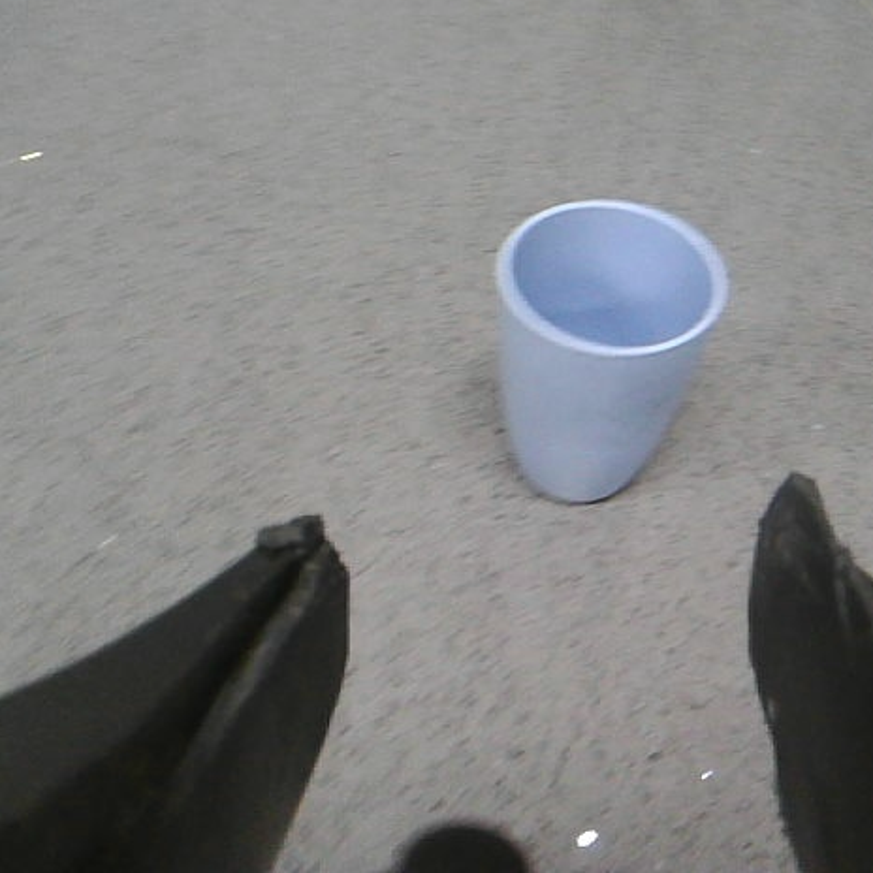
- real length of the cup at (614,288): 11.4 centimeters
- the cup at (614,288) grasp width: 7.0 centimeters
